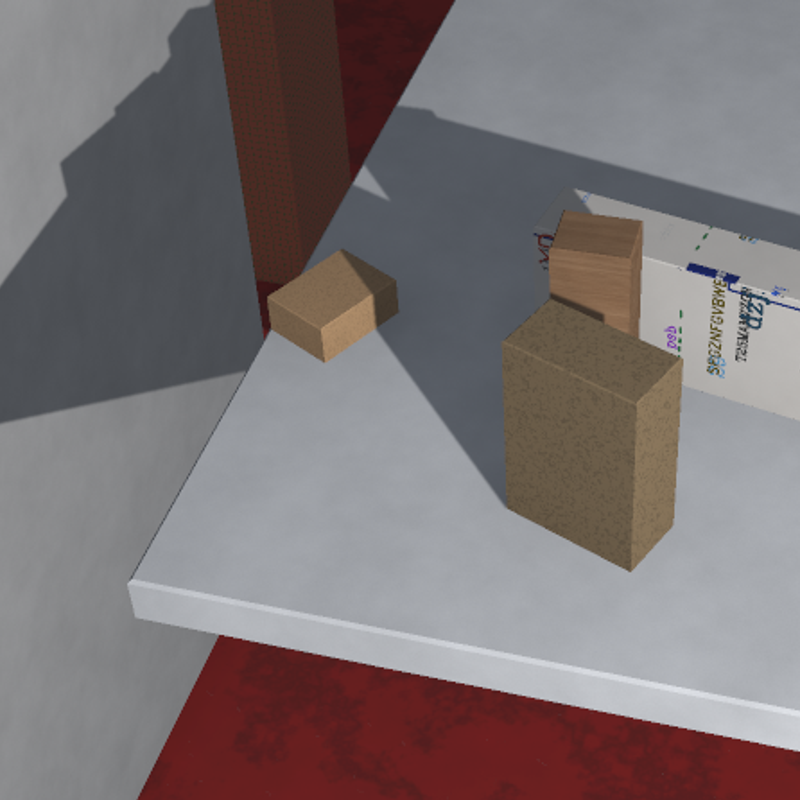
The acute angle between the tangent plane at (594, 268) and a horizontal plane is 90°.
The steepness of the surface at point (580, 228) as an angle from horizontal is 0°.
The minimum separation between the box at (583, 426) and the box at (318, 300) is 15 cm.
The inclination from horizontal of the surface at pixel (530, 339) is 0°.
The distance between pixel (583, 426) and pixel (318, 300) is 23 cm.
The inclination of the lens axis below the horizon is 43°.
